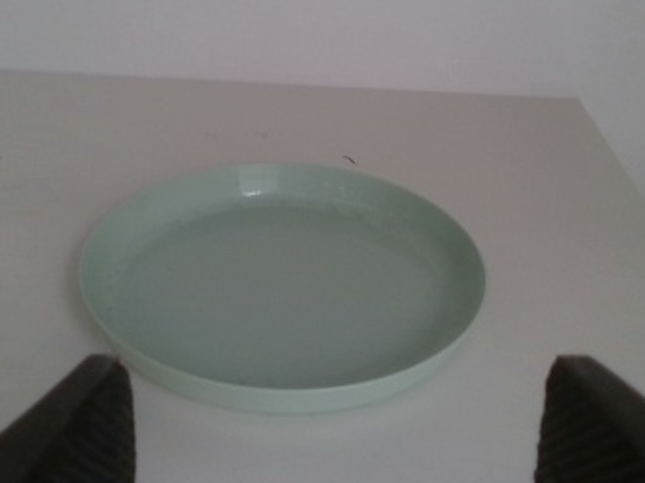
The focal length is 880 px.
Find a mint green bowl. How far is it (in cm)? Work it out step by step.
Pixel: (281, 277)
Opposite edges: (82, 288), (482, 288)
Span in pixels = 482 - 82 = 400 px
True span ≈ 18.1 cm
Depth = focal length · true span / span in pixels = 880 · 18.1 / 400 = 39.8 cm
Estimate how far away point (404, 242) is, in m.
0.46
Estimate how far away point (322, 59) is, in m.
0.65
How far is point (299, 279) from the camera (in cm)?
42.8
